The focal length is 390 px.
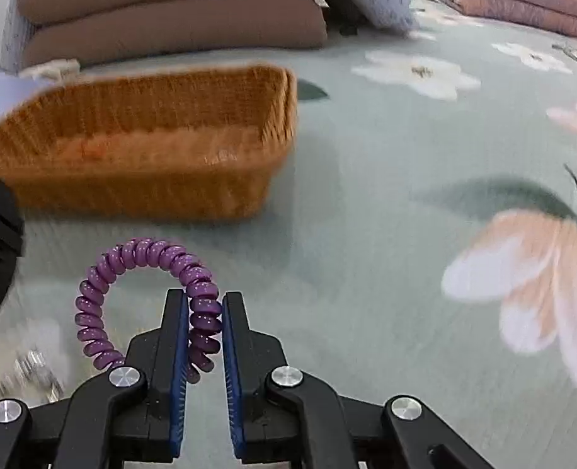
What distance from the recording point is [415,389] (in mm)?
172

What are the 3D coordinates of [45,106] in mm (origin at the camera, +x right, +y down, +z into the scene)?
(-257, -137, 340)

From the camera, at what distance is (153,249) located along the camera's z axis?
0.410 ft

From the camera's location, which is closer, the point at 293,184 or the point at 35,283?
the point at 35,283

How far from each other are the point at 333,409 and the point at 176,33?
660mm

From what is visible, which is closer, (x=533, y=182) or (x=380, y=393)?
(x=380, y=393)

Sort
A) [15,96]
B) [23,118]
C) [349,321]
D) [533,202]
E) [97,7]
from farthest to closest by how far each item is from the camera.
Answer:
[97,7] > [15,96] > [23,118] > [533,202] > [349,321]

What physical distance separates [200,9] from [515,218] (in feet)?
1.87

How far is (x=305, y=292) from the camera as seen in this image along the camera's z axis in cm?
22.0

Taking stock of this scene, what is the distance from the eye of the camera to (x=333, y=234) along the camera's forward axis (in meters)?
0.26

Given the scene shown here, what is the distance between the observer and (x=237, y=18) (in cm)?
57.0

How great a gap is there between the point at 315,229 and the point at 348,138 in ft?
0.43

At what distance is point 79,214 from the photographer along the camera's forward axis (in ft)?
0.89

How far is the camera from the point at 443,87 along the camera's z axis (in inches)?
17.97

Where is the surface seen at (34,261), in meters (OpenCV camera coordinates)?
(-0.180, 0.023, 0.234)

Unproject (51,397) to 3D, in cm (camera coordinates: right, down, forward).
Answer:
(-11.8, 8.9, 16.1)

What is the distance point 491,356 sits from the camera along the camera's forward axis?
0.597ft

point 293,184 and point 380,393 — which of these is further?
point 293,184

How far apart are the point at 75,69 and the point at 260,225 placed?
533 mm

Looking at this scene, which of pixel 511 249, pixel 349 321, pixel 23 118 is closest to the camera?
pixel 349 321

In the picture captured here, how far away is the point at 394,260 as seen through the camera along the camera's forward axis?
0.24 meters

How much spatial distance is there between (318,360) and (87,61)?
677 millimetres

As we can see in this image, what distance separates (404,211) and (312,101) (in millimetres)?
208
